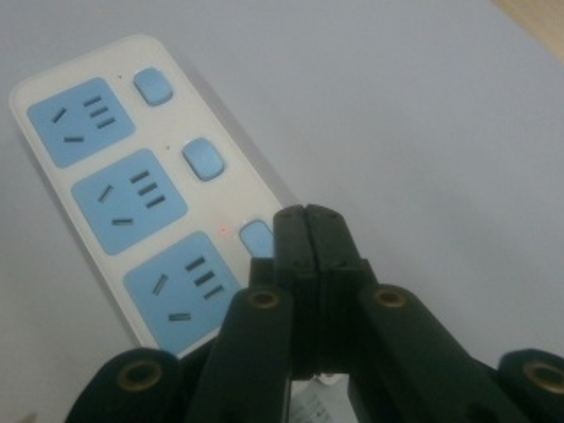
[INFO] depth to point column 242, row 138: 19.5 centimeters.
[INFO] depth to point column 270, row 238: 14.8 centimeters.
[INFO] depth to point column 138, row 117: 15.9 centimeters.
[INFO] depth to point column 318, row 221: 11.0 centimeters.
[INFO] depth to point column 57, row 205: 17.1 centimeters.
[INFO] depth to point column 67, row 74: 16.3 centimeters.
